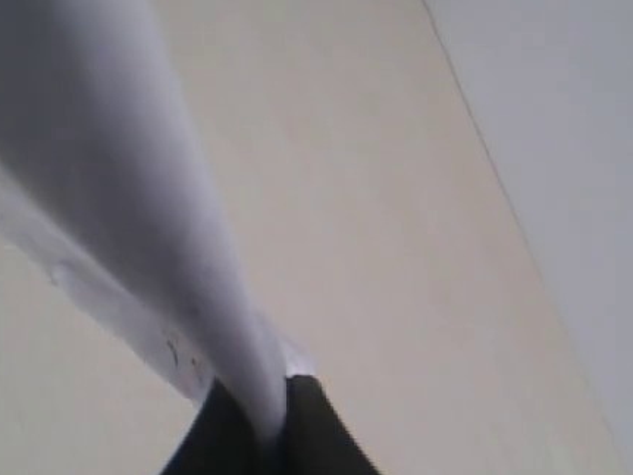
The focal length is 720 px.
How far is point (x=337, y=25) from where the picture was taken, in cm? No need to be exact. roughly 52 cm
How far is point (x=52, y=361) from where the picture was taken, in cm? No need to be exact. roughly 38 cm
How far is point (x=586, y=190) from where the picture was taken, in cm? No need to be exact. roughly 50 cm
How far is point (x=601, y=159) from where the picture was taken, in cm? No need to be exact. roughly 48 cm
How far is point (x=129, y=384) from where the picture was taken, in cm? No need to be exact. roughly 40 cm
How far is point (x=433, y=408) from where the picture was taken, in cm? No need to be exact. roughly 51 cm
